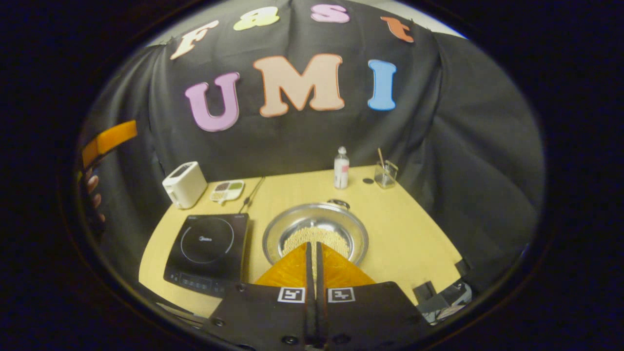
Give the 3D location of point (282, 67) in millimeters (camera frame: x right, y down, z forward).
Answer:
(-126, -521, 479)

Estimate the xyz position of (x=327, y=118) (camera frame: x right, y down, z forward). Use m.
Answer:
(0.069, -0.310, 0.651)

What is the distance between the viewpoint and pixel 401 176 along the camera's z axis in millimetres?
910

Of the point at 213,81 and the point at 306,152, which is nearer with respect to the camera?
the point at 213,81

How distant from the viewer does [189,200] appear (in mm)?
546

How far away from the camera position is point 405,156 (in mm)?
818

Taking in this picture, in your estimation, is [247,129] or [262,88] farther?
[247,129]

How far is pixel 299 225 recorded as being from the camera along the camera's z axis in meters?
0.474

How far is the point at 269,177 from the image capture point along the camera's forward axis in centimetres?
79.3

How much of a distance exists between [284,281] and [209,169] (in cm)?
82.1

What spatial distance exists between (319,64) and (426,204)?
1.116 meters

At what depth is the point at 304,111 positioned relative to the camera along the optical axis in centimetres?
61.9

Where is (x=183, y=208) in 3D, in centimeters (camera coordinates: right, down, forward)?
(-62.1, 15.9, 54.8)

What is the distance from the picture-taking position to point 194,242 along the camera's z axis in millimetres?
348

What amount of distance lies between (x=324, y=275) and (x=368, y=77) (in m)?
0.793

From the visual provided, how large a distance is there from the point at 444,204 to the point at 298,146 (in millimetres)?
958

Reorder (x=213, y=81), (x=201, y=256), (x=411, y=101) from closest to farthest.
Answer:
(x=201, y=256)
(x=213, y=81)
(x=411, y=101)

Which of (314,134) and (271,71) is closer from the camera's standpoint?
(271,71)

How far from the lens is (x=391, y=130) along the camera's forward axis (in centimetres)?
70.4

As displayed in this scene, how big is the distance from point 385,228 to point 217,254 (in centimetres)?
52.1

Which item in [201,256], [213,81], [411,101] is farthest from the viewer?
[411,101]

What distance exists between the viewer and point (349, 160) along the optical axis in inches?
31.47

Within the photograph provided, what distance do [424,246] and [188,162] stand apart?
43.13 inches
